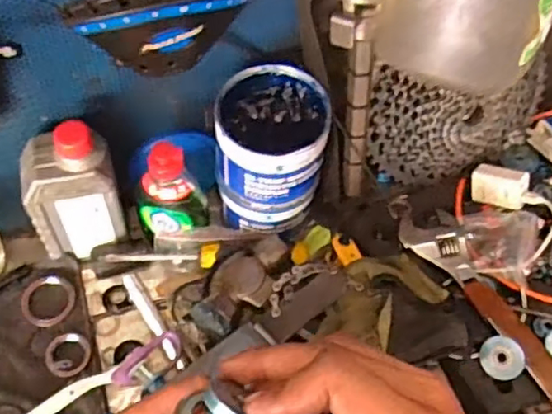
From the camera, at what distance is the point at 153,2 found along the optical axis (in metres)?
0.430

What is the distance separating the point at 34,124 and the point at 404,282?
0.361 metres

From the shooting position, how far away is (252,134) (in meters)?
0.587

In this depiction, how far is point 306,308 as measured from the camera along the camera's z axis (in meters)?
0.562

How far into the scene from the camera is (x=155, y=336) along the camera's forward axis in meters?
0.593

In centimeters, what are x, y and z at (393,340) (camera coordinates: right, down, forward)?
(9.8, 11.1, 51.7)

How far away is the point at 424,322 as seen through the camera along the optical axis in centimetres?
53.1

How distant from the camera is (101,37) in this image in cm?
48.0

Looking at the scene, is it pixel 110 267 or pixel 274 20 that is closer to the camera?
pixel 274 20

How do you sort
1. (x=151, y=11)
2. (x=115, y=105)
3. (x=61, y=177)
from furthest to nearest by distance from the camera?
(x=115, y=105), (x=61, y=177), (x=151, y=11)

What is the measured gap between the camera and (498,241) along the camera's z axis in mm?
597

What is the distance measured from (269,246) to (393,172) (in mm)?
159

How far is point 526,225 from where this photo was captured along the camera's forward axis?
0.609 metres

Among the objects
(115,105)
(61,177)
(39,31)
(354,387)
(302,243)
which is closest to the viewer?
(354,387)

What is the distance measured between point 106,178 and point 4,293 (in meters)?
0.181

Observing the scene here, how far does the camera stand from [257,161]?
528 mm

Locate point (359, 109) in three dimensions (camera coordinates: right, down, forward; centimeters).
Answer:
(7.5, -8.8, 55.8)

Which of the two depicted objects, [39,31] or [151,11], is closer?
[151,11]

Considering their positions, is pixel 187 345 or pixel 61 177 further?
pixel 187 345

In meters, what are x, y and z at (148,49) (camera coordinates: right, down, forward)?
(-0.099, -0.123, 0.479)

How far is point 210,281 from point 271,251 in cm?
6.8

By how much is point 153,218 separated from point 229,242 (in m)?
0.081
